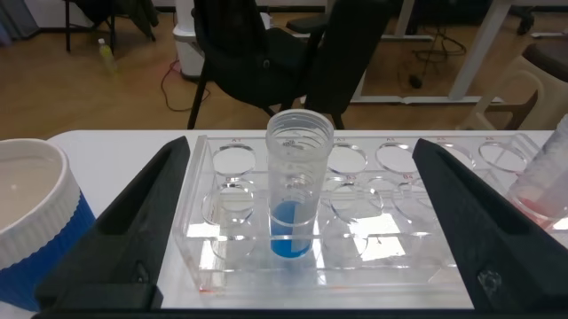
How long would a straight line from the spot at pixel (540, 96) to the spot at pixel (332, 246) be (m)? Digits only.
1.280
Of the spot at pixel (517, 27) and the spot at pixel (59, 202), which is a longer way from the camera?
spot at pixel (517, 27)
Depth estimate for the spot at pixel (104, 182), please. Give it in m. Digits only.
0.259
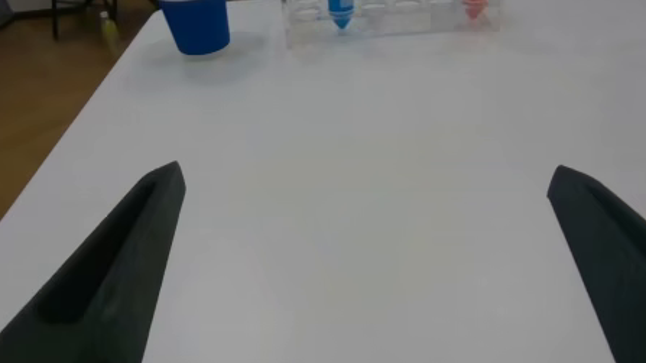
How long would a straight line from the spot at pixel (74, 142) to the spot at pixel (341, 302) be (m)? Digits only.
0.292
Of the spot at pixel (234, 44) and the spot at pixel (210, 113), which is a longer way from the camera?
spot at pixel (234, 44)
Depth estimate for the spot at pixel (234, 25), please. Give it in m. Digits only.
0.579
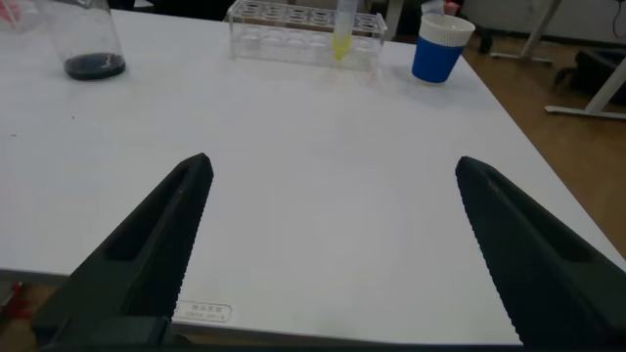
How long would a straight line from the spot at pixel (100, 142) to the spot at pixel (574, 112) be (m)? Digits only.
2.589
Of the spot at pixel (288, 284) and the spot at pixel (569, 139), which is a longer way from the camera?
spot at pixel (569, 139)
Depth estimate for the spot at pixel (280, 226), please. Give it in m. Digits only.
0.279
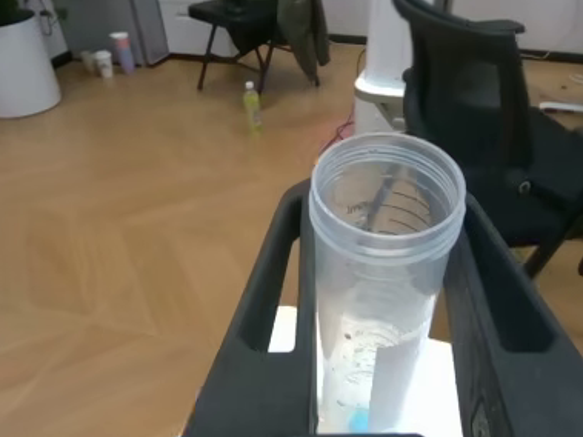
How long would a straight line from the spot at pixel (96, 71) to the spot at pixel (79, 410) be (m)? Digits only.
2.170
Of the spot at pixel (280, 88) and the spot at pixel (180, 411), which is a longer way from the camera?
spot at pixel (280, 88)
Depth estimate for the spot at pixel (96, 71), please. Give it in m. Digits only.
2.840
